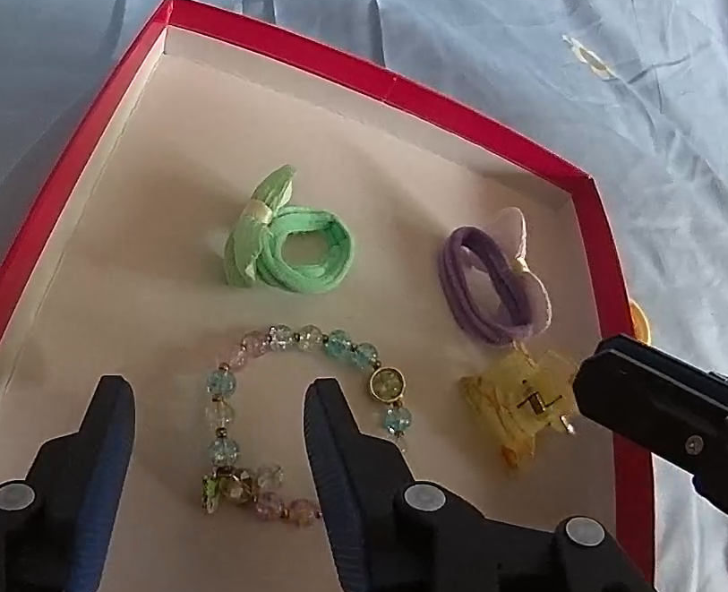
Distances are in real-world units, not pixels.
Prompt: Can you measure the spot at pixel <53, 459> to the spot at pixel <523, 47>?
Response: 347 millimeters

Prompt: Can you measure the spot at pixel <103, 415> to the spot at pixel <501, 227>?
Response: 162 millimeters

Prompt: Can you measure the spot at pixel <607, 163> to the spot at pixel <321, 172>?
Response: 184 millimeters

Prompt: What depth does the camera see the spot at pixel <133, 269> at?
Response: 151 millimeters

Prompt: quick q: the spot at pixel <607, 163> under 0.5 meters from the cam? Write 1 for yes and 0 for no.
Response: 1

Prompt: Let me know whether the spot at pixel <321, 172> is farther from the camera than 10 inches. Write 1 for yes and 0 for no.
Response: 0

